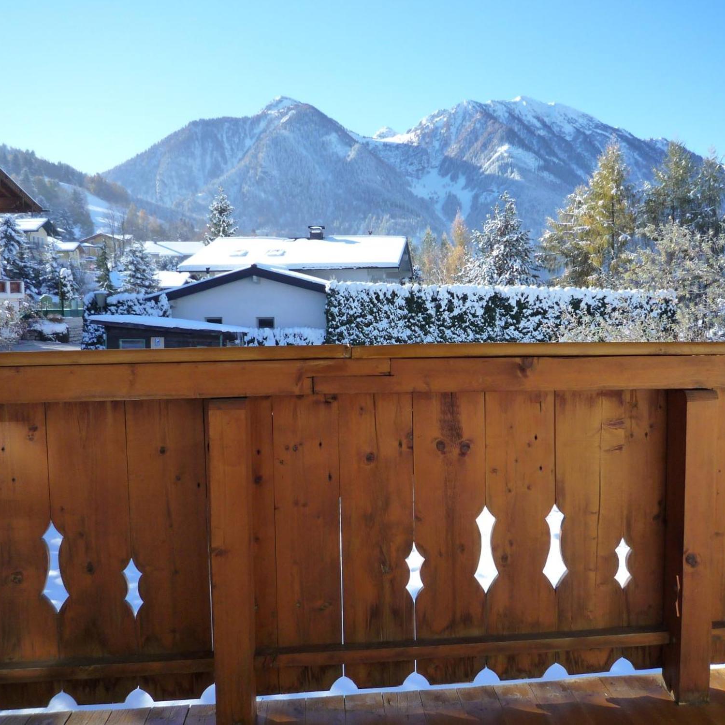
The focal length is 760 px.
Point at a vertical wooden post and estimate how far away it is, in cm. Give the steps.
Pixel: (689, 543)
Edge pixels: (687, 703), (692, 392)
Apparent size = sqrt((692 - 687)**2 + (703 - 392)**2) = 311 px
Actual size ~ 75.5 cm
Distance from the camera = focal length * actual size / apparent size = 760 * 75.5 / 311 = 184.5 cm
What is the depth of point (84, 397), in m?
1.768
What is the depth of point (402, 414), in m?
1.832
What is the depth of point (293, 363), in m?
1.785
